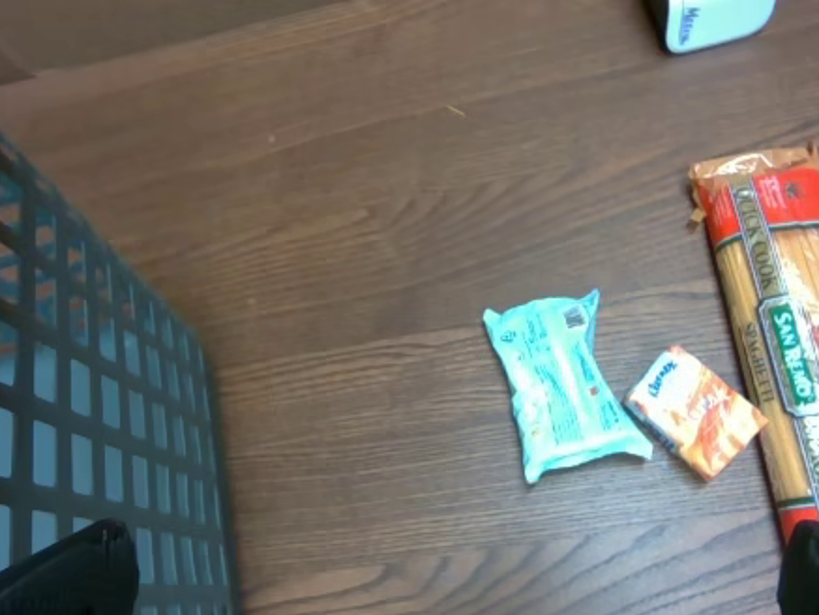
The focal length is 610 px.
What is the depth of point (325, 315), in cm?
48.3
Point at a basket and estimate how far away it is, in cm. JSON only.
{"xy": [30, 396], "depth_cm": 23.8}
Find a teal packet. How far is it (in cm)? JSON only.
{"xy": [578, 428], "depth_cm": 39.1}
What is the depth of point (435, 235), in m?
0.49
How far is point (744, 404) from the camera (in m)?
0.38
